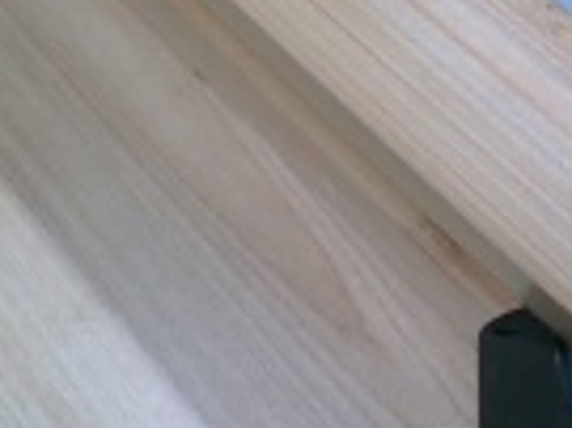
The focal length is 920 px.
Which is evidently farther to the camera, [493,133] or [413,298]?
[413,298]

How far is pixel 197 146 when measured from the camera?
236mm

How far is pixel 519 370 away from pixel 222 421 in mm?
128

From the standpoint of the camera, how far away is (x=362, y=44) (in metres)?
0.108

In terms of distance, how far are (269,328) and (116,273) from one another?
42 mm

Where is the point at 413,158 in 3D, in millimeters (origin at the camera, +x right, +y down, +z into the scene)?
(14, -6, 98)

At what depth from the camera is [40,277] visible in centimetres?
23.8

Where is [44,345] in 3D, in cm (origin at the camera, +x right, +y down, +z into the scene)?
(-5.5, 3.1, 23.0)

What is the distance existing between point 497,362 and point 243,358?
126 millimetres

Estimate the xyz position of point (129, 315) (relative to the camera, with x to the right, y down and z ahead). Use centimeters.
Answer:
(-3.5, 2.4, 22.5)

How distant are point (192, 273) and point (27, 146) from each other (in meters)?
0.061

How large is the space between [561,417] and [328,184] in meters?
0.144

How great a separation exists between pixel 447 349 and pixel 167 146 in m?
0.089

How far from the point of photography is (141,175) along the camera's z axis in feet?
0.781

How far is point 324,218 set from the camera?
21.5 cm

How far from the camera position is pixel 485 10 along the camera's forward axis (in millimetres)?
105

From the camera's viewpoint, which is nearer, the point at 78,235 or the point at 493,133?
the point at 493,133

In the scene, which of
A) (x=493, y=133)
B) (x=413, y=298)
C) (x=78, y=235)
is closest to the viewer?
(x=493, y=133)

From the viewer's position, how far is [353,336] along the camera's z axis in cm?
20.2

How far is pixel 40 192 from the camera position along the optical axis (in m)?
0.247

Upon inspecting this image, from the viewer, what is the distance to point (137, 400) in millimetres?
215

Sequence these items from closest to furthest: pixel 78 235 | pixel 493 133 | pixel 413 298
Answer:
pixel 493 133 → pixel 413 298 → pixel 78 235
